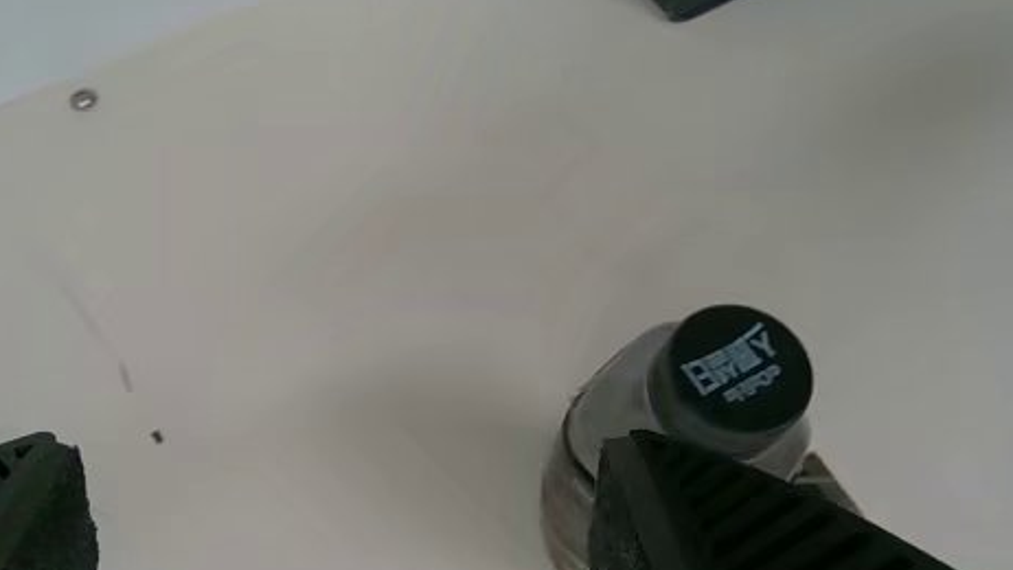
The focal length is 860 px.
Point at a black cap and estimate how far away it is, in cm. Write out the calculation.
Position in the image: (733, 369)
Endpoints: (656, 373), (812, 373)
Span in pixels = 812 - 656 = 156 px
True span: about 4.0 cm
Depth = focal length * true span / span in pixels = 860 * 4.0 / 156 = 22.1 cm
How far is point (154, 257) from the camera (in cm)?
43.1
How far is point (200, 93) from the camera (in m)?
0.47
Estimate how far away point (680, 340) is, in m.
0.23
